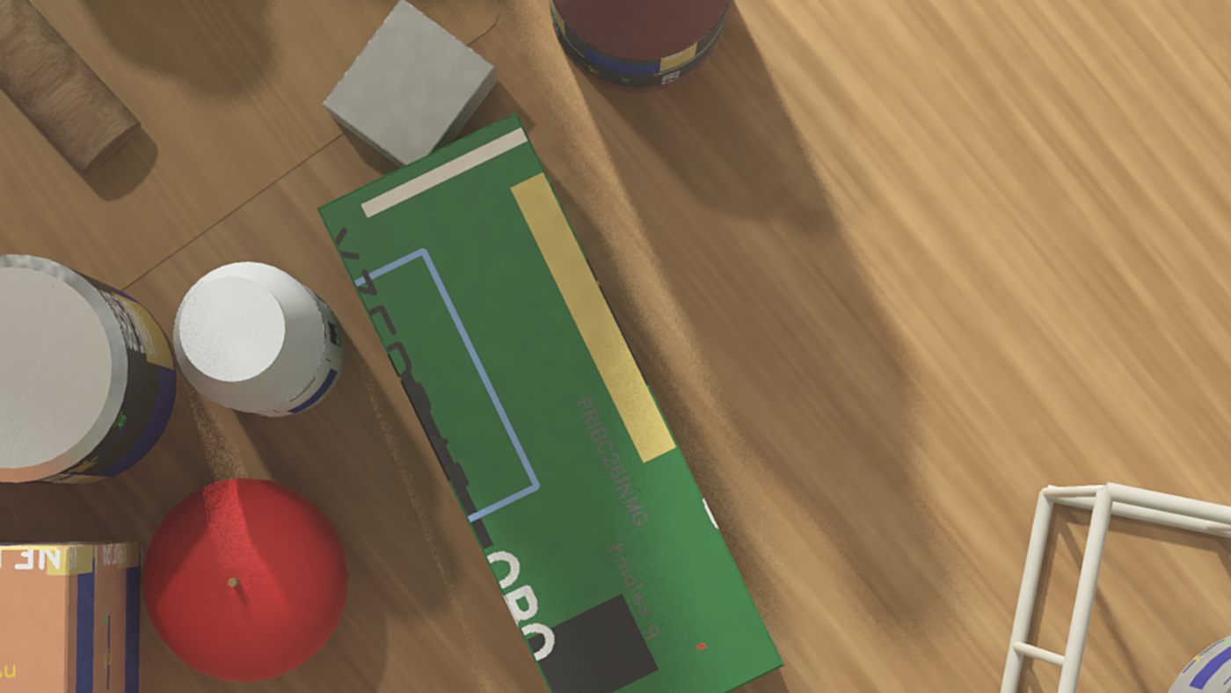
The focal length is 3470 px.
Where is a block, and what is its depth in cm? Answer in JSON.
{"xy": [411, 87], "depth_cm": 109.0}
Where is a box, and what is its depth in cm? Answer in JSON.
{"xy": [547, 424], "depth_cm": 104.8}
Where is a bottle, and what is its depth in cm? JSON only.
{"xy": [258, 341], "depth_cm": 98.7}
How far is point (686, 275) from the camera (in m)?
1.123
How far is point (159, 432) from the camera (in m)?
1.106
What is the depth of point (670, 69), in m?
1.079
